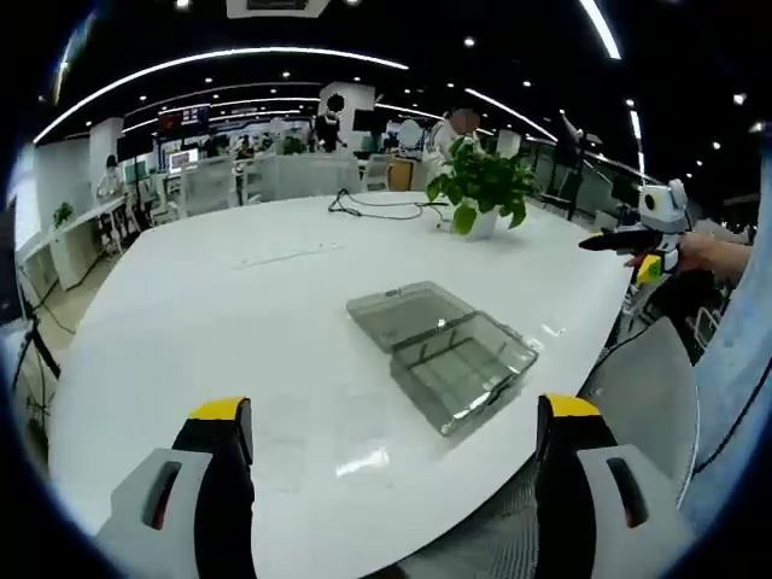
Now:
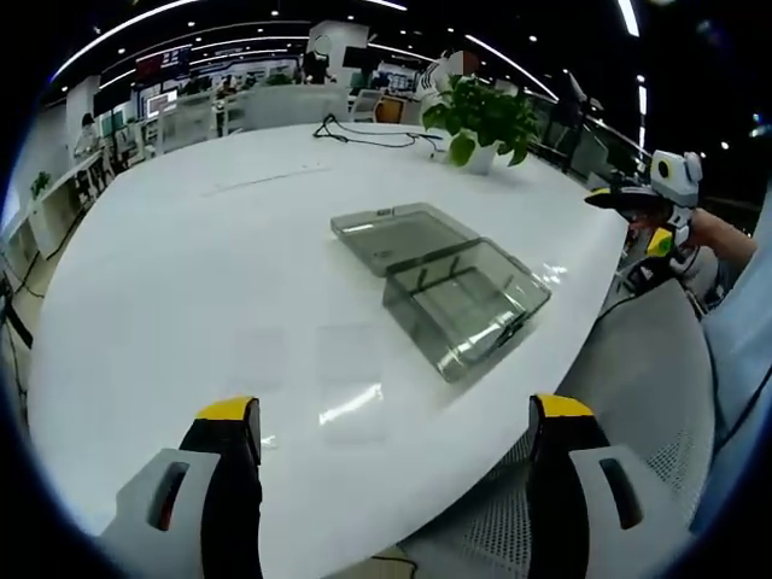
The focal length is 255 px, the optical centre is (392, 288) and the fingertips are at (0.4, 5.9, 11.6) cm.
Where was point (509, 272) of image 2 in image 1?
[502, 339]
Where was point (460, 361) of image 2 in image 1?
[451, 419]
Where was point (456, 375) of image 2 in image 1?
[451, 431]
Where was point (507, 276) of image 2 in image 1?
[500, 344]
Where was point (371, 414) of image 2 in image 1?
[378, 465]
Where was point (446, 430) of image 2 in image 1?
[443, 476]
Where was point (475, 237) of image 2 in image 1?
[471, 310]
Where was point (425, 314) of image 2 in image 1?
[422, 385]
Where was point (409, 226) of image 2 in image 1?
[414, 303]
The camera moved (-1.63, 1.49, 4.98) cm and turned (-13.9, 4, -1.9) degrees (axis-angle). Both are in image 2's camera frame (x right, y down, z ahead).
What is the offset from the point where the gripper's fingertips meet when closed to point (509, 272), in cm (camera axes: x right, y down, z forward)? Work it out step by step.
In image 1: (502, 339)
Lens distortion: small
Corrected for the turn = (502, 339) rotated by (13.9, -4, 1.9) degrees = (479, 279)
Disparity in x = 479 - 509 = -30 px
Pixels from centre = 479 - 392 = 87 px
Depth = (focal length × move right - pixels from centre × move ahead) / disparity = (255 × (-1.63) - 87 × 4.98) / (-30) = (-415.65 - 433.26) / (-30) = -848.91 / (-30) = 28.3 cm
Right of the camera ≈ 14.1 cm
Down from the camera ≈ -1.9 cm
Offset = (right, down, depth) - fingertips = (14.1, -1.9, 28.3) - (0.4, 5.9, 11.6) = (13.7, -7.8, 16.7) cm
Between the fingers? no
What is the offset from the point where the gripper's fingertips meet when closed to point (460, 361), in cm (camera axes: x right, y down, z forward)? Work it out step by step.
In image 1: (451, 419)
Lens distortion: too large to triangulate
Estimated depth ≈ 17.6 cm
Right of the camera ≈ 4.9 cm
Down from the camera ≈ 5.3 cm
Offset = (right, down, depth) - fingertips = (4.9, 5.3, 17.6) - (0.4, 5.9, 11.6) = (4.5, -0.6, 6.0) cm
Between the fingers? no
